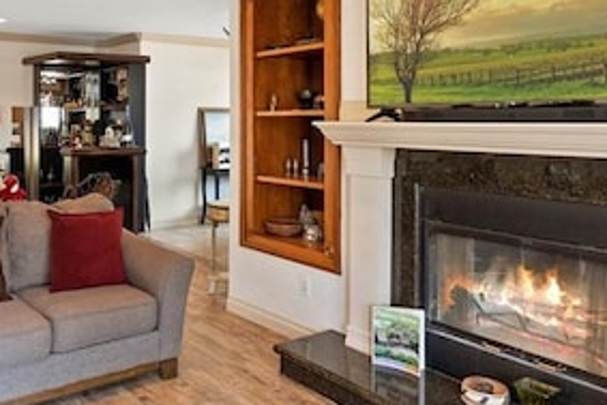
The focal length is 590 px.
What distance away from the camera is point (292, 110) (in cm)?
401

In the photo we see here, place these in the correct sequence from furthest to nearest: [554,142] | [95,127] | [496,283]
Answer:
[95,127], [496,283], [554,142]

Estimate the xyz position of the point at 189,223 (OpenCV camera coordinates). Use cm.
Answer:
(-150, 27, 763)

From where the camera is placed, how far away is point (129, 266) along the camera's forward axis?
331 cm

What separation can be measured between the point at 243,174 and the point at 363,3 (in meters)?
1.47

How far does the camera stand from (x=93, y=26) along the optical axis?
6.29 metres

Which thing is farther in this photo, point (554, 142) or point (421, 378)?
point (421, 378)

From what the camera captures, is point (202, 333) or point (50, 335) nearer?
point (50, 335)

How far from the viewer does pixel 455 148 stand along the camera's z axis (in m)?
2.89

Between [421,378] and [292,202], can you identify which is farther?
[292,202]

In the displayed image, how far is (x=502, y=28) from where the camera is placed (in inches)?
109

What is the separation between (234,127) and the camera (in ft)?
13.7

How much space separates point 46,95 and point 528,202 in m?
6.01

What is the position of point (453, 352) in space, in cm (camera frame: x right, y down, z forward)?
(67, 69, 316)

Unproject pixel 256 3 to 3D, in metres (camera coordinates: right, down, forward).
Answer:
(-0.33, -1.38, 3.98)

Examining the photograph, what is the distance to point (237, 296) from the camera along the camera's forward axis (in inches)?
171

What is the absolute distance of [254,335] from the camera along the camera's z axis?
397cm

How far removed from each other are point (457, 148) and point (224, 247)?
157 inches

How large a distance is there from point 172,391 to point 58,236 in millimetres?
1000

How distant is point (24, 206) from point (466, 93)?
2424 millimetres

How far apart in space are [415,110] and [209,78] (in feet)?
16.2

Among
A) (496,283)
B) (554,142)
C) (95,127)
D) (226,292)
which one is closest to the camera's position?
(554,142)

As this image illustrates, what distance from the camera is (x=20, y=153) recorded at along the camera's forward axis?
668 centimetres
